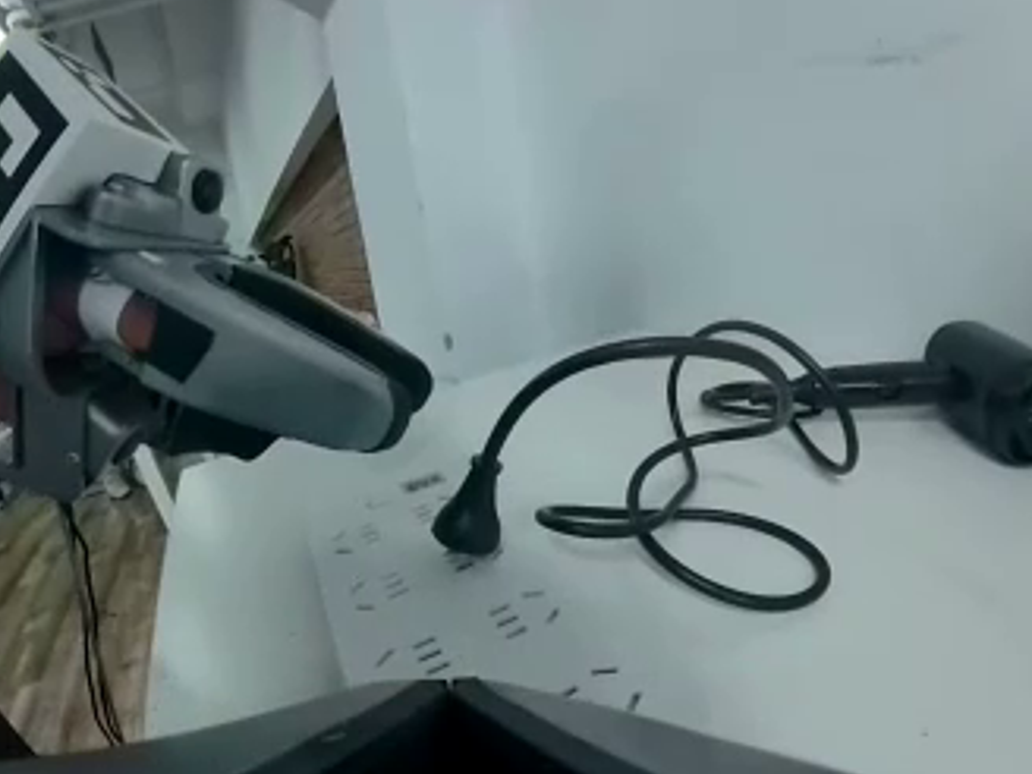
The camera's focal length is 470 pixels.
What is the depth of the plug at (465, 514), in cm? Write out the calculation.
Physical size ≈ 3.2 cm
Opposite edges: (465, 476), (465, 555)
Apparent size = 555 - 476 = 79 px
Distance from the camera = focal length × physical size / apparent size = 470 × 3.2 / 79 = 19.0 cm
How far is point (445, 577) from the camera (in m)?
0.210
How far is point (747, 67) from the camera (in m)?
0.370
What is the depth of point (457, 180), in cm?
74.5
